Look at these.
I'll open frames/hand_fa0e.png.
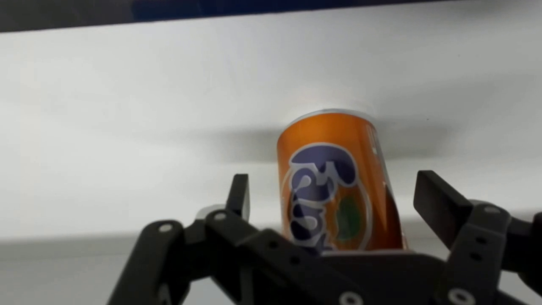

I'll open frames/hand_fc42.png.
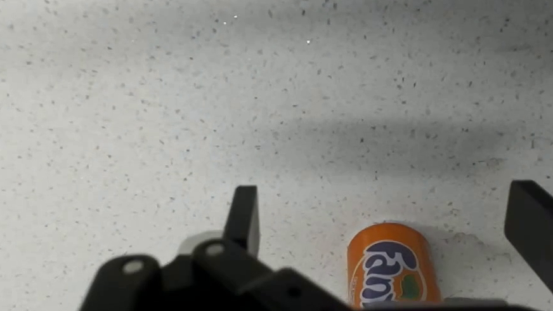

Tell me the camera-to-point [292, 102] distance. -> About 27.3 cm
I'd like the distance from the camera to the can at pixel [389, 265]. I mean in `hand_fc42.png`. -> About 27.7 cm
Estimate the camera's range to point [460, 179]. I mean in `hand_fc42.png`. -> About 28.6 cm
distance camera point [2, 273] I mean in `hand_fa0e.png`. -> About 37.0 cm
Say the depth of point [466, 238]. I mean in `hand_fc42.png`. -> About 31.0 cm
